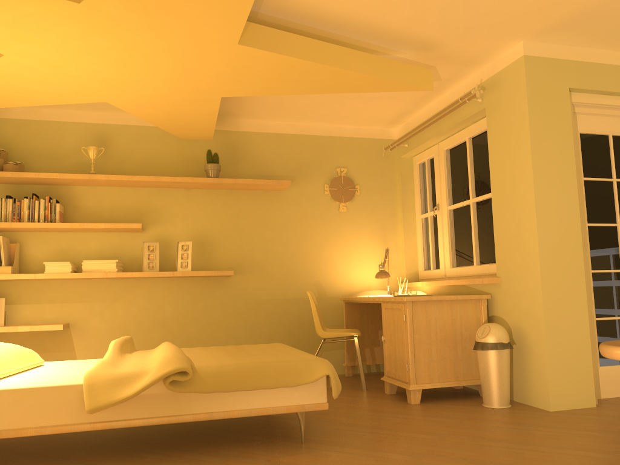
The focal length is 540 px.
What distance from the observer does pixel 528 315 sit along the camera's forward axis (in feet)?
11.5

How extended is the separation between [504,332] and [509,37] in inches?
76.1

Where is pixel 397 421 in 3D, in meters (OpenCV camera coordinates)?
(0.51, 1.11, 3.16)

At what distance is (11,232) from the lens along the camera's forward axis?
4432 millimetres

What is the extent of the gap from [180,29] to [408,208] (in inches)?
125

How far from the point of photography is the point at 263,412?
266cm

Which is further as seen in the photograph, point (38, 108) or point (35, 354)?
point (38, 108)

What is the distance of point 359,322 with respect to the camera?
497cm

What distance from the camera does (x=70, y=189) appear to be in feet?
15.1

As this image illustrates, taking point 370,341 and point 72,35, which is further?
point 370,341

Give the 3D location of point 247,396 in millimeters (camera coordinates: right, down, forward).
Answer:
(-306, 810, 2647)

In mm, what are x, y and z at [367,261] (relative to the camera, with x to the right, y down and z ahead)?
(565, 287, 5243)

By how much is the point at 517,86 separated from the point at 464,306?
1.55 metres

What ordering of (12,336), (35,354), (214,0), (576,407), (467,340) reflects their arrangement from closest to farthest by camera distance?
(214,0) → (35,354) → (576,407) → (467,340) → (12,336)

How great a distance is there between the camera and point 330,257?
16.9 feet

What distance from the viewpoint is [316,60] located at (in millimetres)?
3263

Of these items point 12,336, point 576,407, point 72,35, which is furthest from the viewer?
point 12,336

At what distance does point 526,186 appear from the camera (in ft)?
11.6

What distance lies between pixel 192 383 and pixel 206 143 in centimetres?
290

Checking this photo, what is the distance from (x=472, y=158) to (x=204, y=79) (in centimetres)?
227

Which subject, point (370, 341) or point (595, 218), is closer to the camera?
point (595, 218)

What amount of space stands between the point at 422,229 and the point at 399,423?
98.4 inches

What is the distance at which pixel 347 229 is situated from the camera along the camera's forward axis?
206 inches
